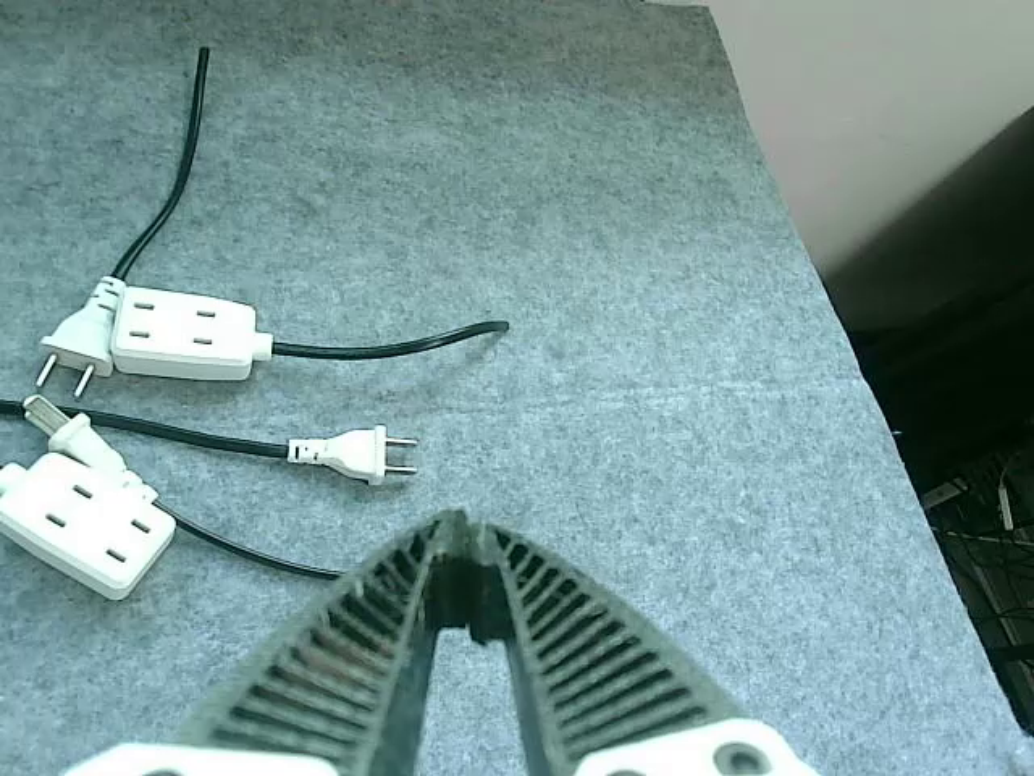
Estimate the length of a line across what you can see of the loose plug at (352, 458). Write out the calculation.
Real span ≈ 2.0 cm
Edges: (352, 430), (352, 479)
Span in pixels = 479 − 430 = 49 px
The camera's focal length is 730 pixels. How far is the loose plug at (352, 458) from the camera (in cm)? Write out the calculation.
Depth = focal length × real span / span in pixels = 730 × 2.0 / 49 = 29.8 cm
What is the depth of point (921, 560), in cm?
44.4
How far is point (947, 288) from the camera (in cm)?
133.0
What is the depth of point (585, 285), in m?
0.414
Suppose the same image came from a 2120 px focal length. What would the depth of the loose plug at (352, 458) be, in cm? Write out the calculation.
Depth = focal length × real span / span in pixels = 2120 × 2.0 / 49 = 86.5 cm
